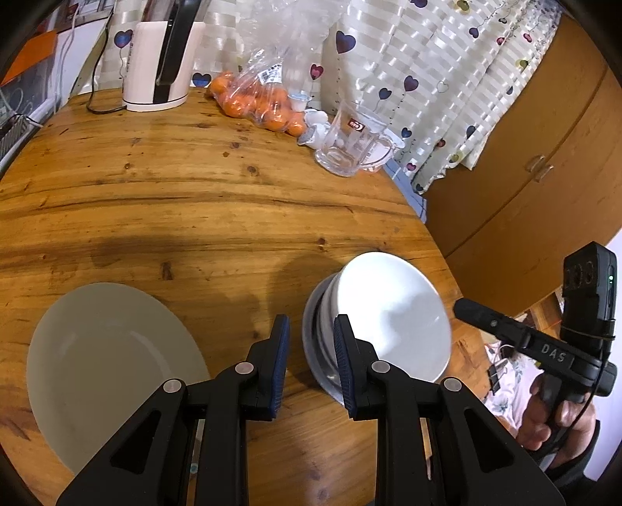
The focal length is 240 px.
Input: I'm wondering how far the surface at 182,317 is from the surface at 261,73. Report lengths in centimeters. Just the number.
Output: 41.2
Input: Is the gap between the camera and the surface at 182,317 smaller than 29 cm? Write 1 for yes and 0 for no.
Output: 1
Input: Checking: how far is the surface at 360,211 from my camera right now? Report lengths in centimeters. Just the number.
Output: 35.4
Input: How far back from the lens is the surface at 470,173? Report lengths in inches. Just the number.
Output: 32.1
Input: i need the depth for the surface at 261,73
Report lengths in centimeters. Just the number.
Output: 32.5
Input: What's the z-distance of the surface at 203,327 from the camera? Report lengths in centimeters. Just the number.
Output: 17.3
